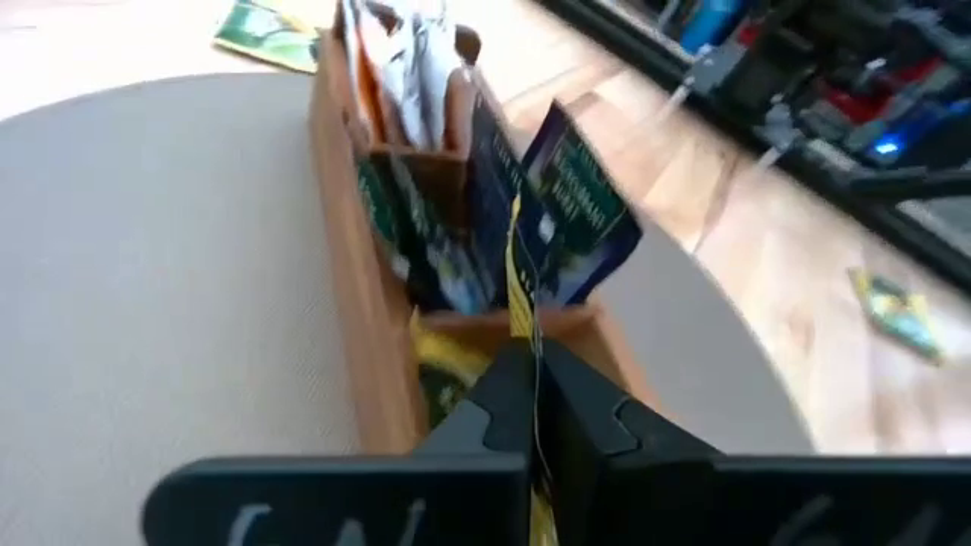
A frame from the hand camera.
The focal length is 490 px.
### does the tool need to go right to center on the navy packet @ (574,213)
Yes.

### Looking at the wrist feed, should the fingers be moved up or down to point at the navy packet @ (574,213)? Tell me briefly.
Up.

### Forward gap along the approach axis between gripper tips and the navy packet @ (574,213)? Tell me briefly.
70 mm or so.

